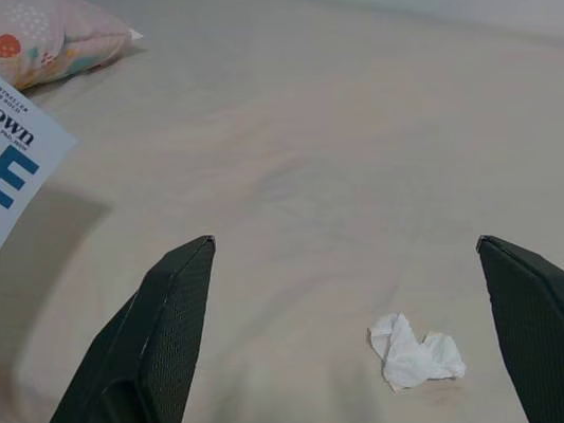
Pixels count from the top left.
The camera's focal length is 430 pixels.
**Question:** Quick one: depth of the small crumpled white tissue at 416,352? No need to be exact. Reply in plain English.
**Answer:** 31 cm.

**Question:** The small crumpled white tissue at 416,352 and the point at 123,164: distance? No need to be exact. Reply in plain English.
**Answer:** roughly 38 cm

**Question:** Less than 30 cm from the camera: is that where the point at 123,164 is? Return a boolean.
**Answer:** False

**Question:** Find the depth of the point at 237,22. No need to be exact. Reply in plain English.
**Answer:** It's about 82 cm away.

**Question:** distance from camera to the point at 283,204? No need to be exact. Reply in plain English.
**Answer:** Somewhere near 45 cm.

